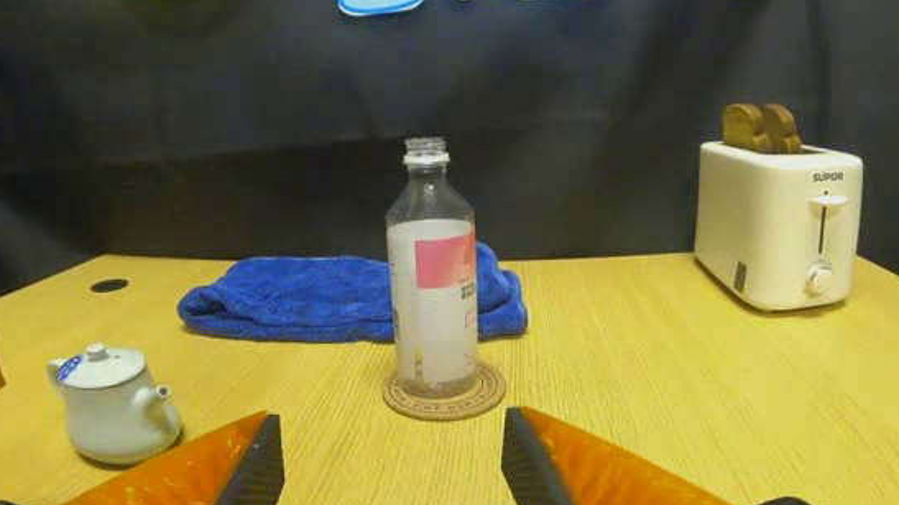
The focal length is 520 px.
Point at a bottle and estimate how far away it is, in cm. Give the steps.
Pixel: (431, 242)
Edges: (390, 270), (474, 265)
Span in the image = √((474 - 390)² + (270 - 265)²) = 84 px
Real span ≈ 5.2 cm
Depth = focal length · real span / span in the image = 520 · 5.2 / 84 = 32.2 cm
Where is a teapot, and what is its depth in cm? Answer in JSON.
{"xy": [117, 402], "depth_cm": 25.7}
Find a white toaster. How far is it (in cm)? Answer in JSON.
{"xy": [774, 242], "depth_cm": 33.9}
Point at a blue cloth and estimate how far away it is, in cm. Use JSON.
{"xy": [308, 300], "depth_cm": 47.2}
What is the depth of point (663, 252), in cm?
59.0
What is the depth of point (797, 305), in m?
0.34
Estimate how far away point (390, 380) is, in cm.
36.0
